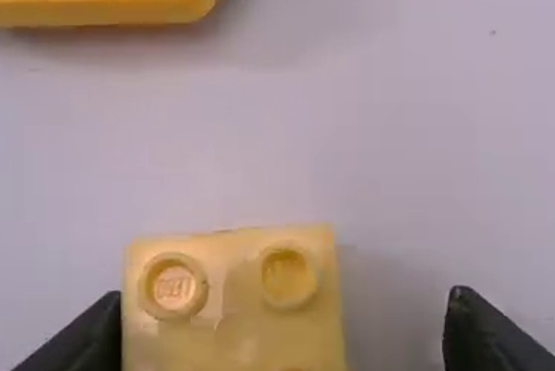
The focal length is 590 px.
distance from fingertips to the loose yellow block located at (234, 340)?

Around 15mm to the loose yellow block located at (234, 340).

